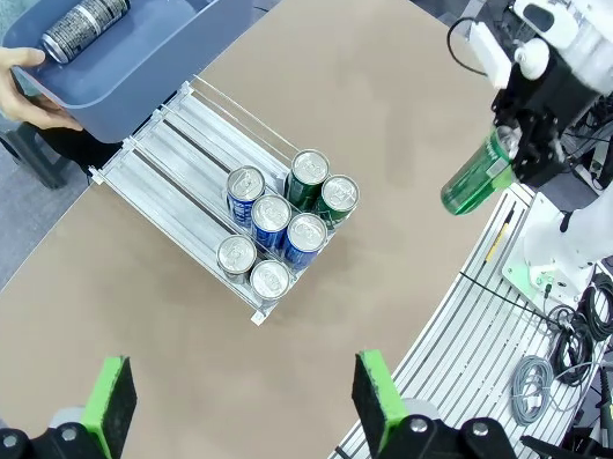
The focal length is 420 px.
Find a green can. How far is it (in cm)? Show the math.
Position in the image: (310, 168)
Edges: (290, 172), (320, 186)
Apparent span = √((320 − 290)² + (186 − 172)²) = 33 px
True span ≈ 4.4 cm
Depth = focal length × true span ÷ apparent span = 420 × 4.4 ÷ 33 = 56.0 cm
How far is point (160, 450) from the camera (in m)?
0.589
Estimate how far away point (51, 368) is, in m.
0.618
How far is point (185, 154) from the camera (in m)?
0.700
